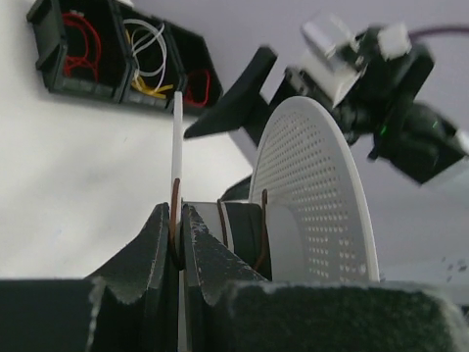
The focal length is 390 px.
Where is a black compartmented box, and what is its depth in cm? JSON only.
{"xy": [84, 60], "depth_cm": 62.3}
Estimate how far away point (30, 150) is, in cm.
50.3
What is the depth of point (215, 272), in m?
0.082
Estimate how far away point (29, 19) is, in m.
0.584
